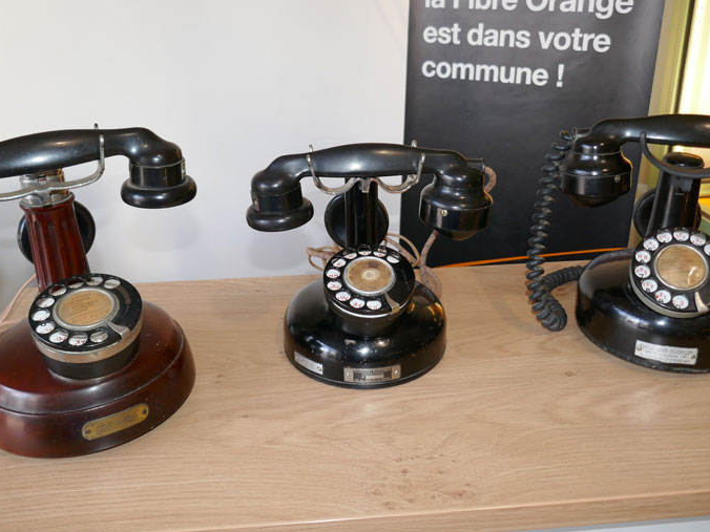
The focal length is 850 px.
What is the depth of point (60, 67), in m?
1.047
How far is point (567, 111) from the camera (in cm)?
106.3
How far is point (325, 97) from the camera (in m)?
1.090
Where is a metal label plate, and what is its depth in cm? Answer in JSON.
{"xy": [116, 422], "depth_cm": 67.7}
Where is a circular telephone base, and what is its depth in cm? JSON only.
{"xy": [81, 403], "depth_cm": 66.4}
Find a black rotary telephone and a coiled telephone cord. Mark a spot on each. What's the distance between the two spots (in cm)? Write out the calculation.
Black rotary telephone: pixel (672, 251), depth: about 77.5 cm
Coiled telephone cord: pixel (539, 245), depth: about 83.4 cm
Difference across the image: about 10.9 cm
Depth difference = 83.4 - 77.5 = 5.9 cm
Distance = sqrt(difference across the image^2 + depth difference^2) = sqrt(10.9^2 + 5.9^2) = 12.4 cm
